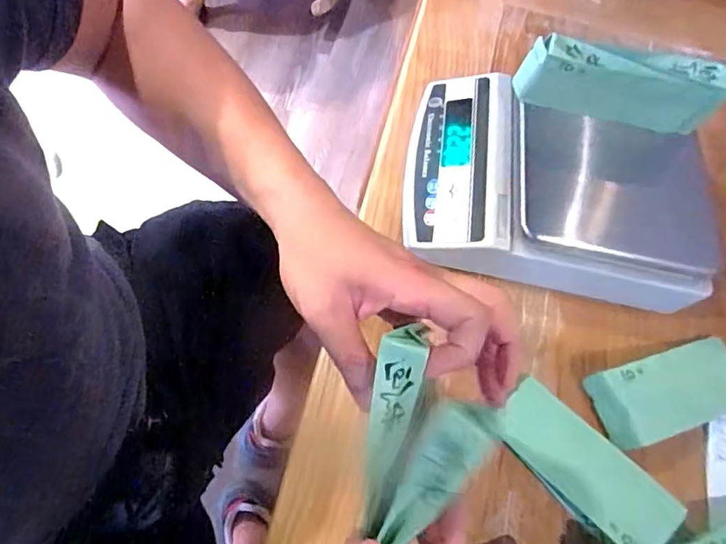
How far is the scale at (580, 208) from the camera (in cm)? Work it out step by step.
Opposite edges: (405, 161), (718, 234)
Actual size ~ 28.5 cm
Size in pixels = sqrt((718 - 405)**2 + (234 - 161)**2) = 321 px
Focal length ~ 530 px
Depth = focal length * actual size / size in pixels = 530 * 28.5 / 321 = 47.1 cm
